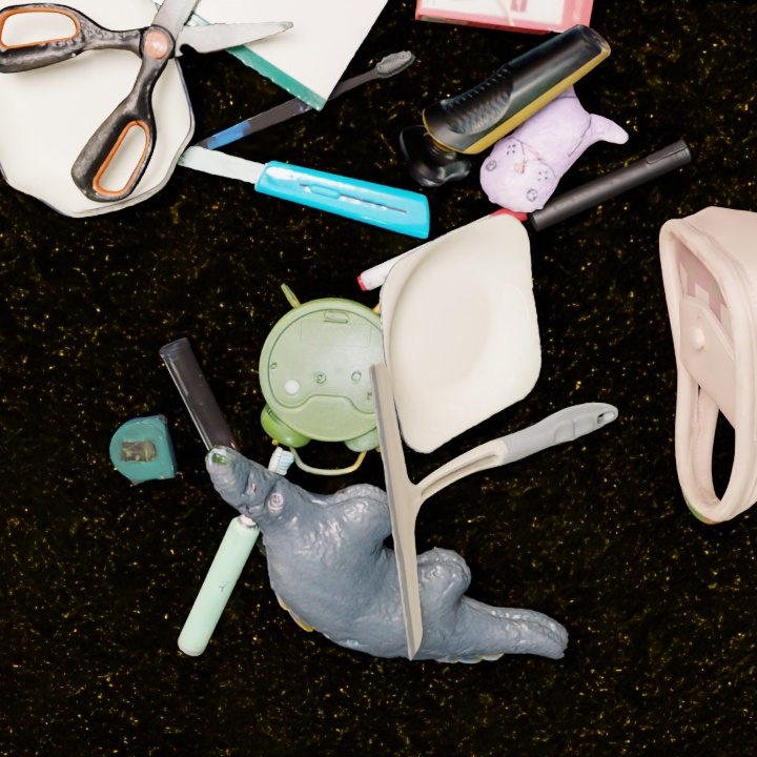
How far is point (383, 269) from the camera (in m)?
0.778
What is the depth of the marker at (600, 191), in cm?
76.8
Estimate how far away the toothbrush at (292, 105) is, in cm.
76.0
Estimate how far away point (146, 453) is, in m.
0.820
